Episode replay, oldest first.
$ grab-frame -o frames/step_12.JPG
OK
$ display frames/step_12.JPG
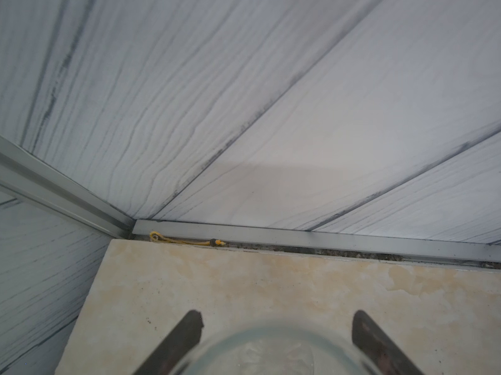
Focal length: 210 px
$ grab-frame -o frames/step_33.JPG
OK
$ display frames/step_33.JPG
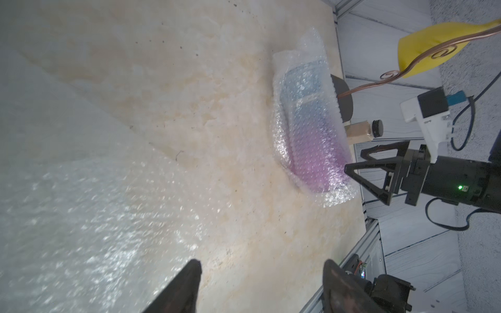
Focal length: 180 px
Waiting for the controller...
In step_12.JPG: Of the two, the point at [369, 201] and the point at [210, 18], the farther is the point at [369, 201].
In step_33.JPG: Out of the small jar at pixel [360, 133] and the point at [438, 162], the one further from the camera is the small jar at pixel [360, 133].
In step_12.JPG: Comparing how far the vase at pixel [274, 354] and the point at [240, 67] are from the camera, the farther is the vase at pixel [274, 354].
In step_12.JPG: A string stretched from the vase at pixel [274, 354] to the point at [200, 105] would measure 22.9 centimetres.
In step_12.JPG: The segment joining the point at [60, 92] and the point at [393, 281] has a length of 33.3 centimetres.
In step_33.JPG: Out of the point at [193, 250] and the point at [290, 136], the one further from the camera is the point at [290, 136].
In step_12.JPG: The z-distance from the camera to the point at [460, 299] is 20.6 centimetres.
